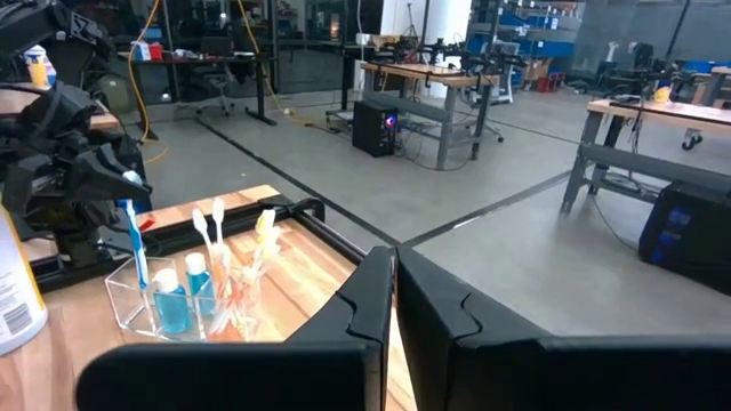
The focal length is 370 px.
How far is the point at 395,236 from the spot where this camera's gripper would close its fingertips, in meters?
2.306

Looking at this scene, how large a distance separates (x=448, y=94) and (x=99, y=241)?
320.5 centimetres

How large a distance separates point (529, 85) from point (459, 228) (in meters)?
4.552

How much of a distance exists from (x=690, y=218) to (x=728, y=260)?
0.271 meters

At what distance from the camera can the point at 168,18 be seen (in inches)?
158.63

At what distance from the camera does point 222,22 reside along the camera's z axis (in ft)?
14.891

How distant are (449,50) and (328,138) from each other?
5.205ft

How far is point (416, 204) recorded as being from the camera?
9.294ft

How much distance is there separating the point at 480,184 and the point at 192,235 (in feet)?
9.618

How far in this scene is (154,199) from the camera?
2.647 meters

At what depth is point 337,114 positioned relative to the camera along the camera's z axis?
4710mm

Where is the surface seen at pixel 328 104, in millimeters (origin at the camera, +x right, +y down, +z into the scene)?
(-530, -1475, 5651)

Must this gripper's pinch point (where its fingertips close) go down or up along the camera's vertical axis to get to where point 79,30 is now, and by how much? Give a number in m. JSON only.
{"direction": "up", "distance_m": 0.271}

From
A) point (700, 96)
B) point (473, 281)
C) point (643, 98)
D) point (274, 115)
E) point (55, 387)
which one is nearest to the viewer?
point (55, 387)

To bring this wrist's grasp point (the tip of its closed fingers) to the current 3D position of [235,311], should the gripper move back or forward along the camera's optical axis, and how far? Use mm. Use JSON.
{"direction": "forward", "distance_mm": 363}

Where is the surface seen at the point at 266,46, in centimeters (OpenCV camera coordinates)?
(-129.0, -207.6, 495.2)

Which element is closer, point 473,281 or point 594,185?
point 473,281

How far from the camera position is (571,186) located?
2.772 meters

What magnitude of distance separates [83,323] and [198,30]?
4.741m

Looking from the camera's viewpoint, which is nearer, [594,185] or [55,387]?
[55,387]

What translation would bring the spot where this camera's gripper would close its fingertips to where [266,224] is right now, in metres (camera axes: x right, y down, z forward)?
(-0.127, 0.009, 0.339)

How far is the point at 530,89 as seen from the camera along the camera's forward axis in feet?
20.330

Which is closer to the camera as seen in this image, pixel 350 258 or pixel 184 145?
pixel 350 258

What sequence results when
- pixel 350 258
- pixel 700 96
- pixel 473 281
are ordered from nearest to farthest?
pixel 350 258, pixel 473 281, pixel 700 96

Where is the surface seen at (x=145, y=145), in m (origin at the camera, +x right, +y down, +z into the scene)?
(-2.173, -0.560, 3.690)

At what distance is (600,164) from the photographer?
2.842 meters

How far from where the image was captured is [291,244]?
0.703m
